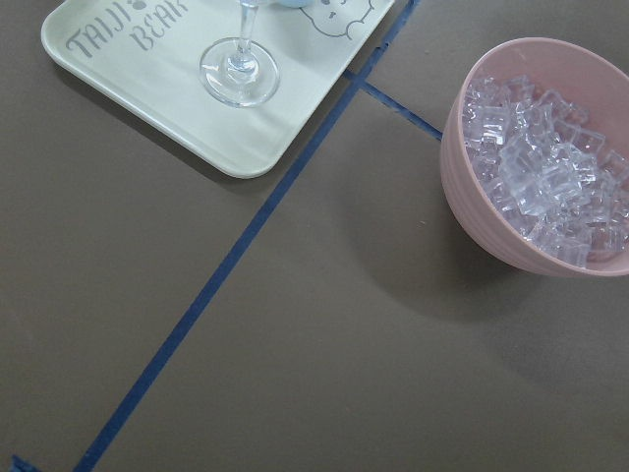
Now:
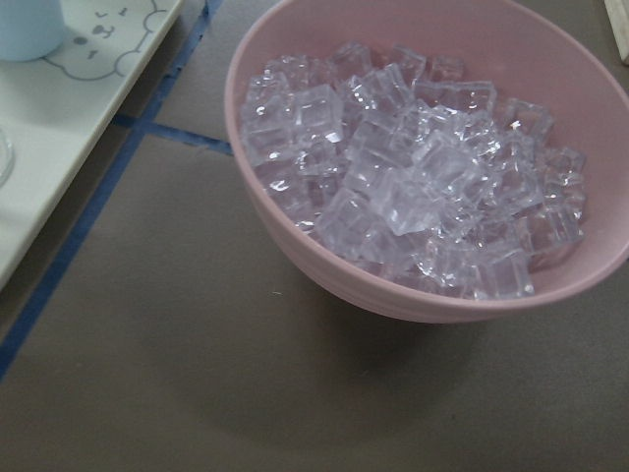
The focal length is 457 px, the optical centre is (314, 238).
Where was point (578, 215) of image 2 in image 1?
[625, 237]
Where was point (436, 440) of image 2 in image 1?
[493, 335]
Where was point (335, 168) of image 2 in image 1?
[494, 161]
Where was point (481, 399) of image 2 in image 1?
[524, 323]
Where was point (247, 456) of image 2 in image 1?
[390, 307]
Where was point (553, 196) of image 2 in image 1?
[615, 221]
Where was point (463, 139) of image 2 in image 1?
[575, 169]
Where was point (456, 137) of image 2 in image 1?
[572, 167]
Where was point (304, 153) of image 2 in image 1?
[481, 147]
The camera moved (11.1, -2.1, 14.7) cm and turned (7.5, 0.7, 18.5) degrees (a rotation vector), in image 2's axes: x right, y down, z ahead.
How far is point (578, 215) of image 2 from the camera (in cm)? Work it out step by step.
In image 1: (625, 237)
Lens distortion: small
Corrected for the turn = (625, 237) rotated by (-7.5, -0.7, -18.5) degrees = (609, 199)
Disparity in x = 609 − 578 = 31 px
Pixels from centre = 609 − 314 = 295 px
Depth = (focal length × move right − pixels from centre × move ahead) ÷ disparity = (457 × 11.1 − 295 × 14.7) ÷ 31 = (5072.7 − 4336.5) ÷ 31 = 736.2 ÷ 31 = 23.7 cm
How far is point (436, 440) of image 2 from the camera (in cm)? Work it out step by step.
In image 1: (493, 335)
Lens distortion: small
Corrected for the turn = (493, 335) rotated by (-7.5, -0.7, -18.5) degrees = (523, 334)
Disparity in y = 334 − 440 = -106 px
Pixels from centre = 334 − 238 = 96 px
Depth = (focal length × move down − pixels from centre × move ahead) ÷ disparity = (457 × (-2.1) − 96 × 14.7) ÷ (-106) = (-959.7 − 1411.2) ÷ (-106) = -2370.9 ÷ (-106) = 22.4 cm
